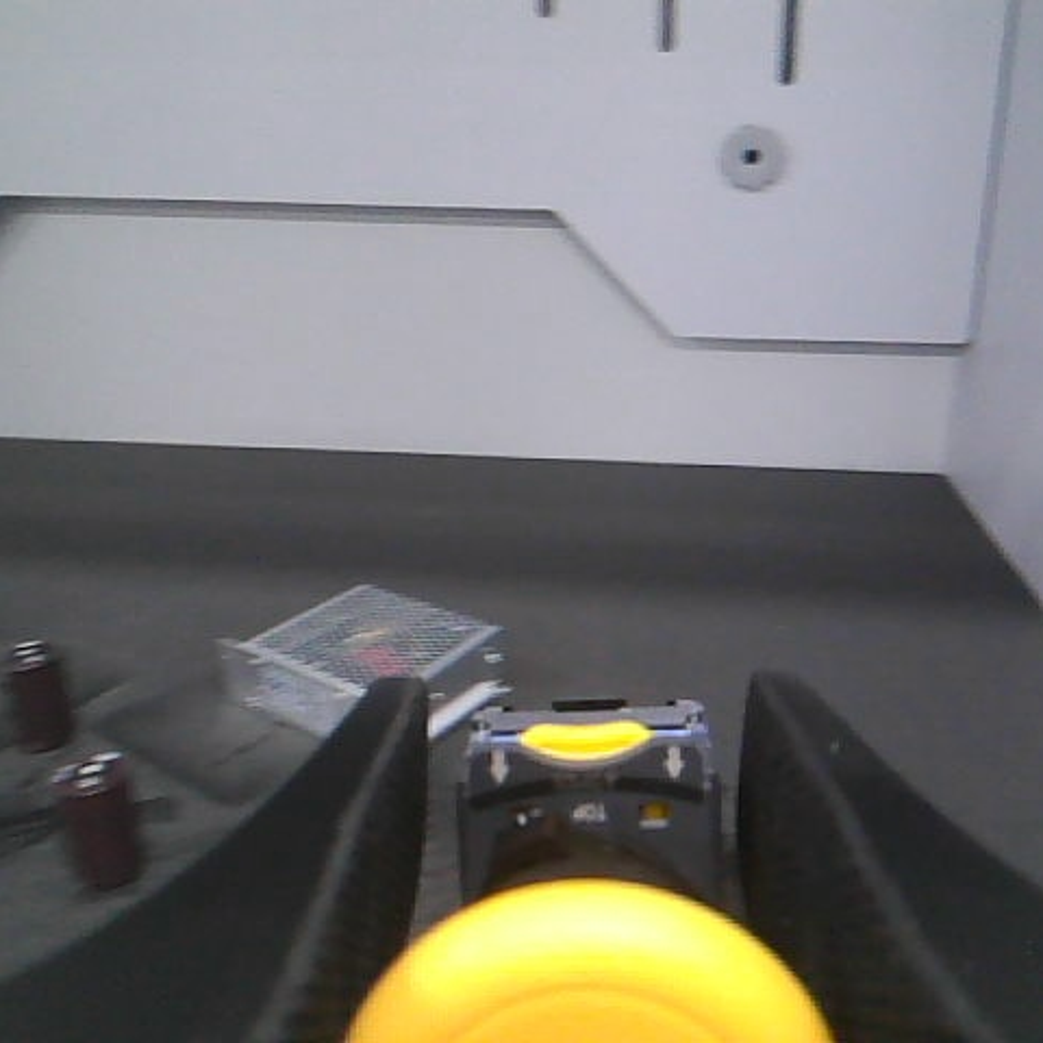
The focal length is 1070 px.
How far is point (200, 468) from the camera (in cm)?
101.5
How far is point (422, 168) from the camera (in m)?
0.945
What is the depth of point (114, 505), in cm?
92.1
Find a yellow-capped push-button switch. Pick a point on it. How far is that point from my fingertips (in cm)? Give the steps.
Where the fingertips would meet: at (583, 754), depth ≈ 12.0 cm
Yellow-capped push-button switch: at (602, 739), depth ≈ 12.1 cm
Ahead = object depth - fingertip depth = 12.1 - 12.0 = 0.1 cm
Right of the fingertips ≈ 0.2 cm
Down from the fingertips ≈ -0.1 cm
Distance = √(ahead² + right² + down²) = √(0.1² + 0.2² + (-0.1)²) = 0.2 cm
